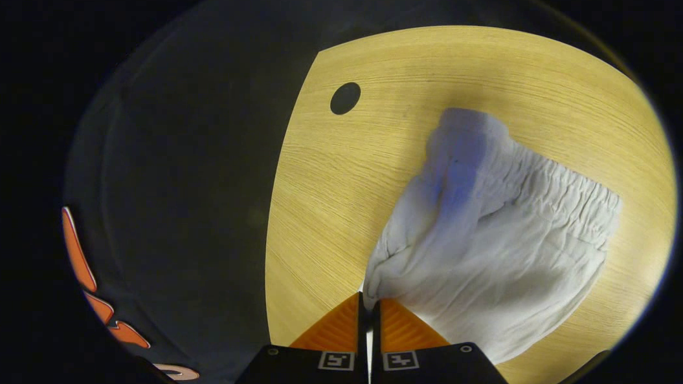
[request] distance camera the trousers located at column 500, row 241
In inches, please. Return JSON.
[reply] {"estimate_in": 4.7}
[request] Which one is deeper in the image, the point at column 485, row 77 or the point at column 296, row 210? Return JSON.
[reply] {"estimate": "point at column 296, row 210"}
[request] What is the depth value of the point at column 531, row 130 in inches? Return JSON.
[reply] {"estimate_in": 4.3}
[request] How far does the camera sit from the point at column 516, row 107 in inches? Return JSON.
[reply] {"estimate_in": 4.6}
[request] Quick one: the point at column 355, row 99 or the point at column 426, row 147, which is farther out from the camera? Return JSON.
[reply] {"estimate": "point at column 355, row 99"}
[request] how far between the trousers located at column 500, row 241 and the point at column 485, row 77
In inches, please. Return JSON.
[reply] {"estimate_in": 7.0}
[request] What distance is the point at column 440, row 355 from the camera at in inches? Return JSON.
[reply] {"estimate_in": 2.0}
